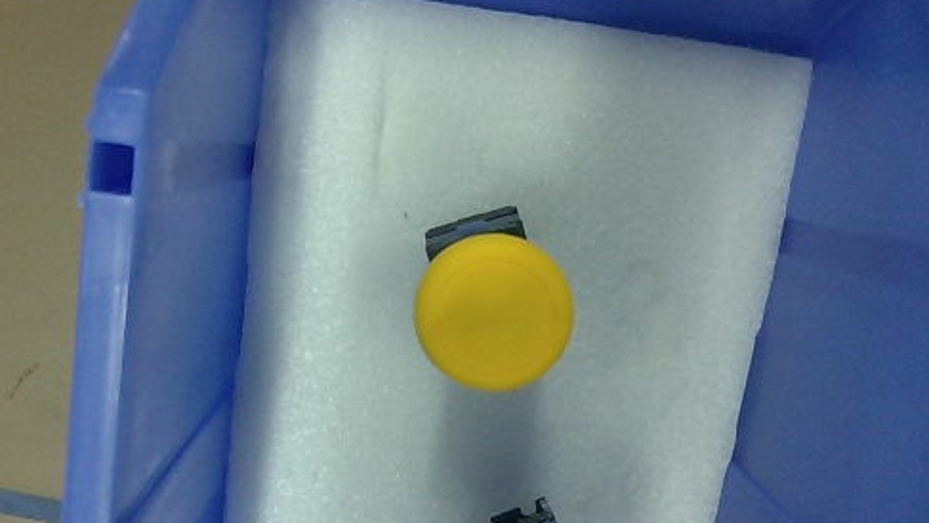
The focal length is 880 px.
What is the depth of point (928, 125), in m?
0.21
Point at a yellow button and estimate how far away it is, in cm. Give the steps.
Pixel: (493, 298)
Edges: (419, 287), (570, 337)
Span in pixels = sqrt((570 - 419)**2 + (337 - 287)**2) = 159 px
Actual span ~ 3.8 cm
Distance = focal length * actual span / span in pixels = 880 * 3.8 / 159 = 21.0 cm
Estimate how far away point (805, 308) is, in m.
0.26
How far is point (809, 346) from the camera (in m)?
0.25
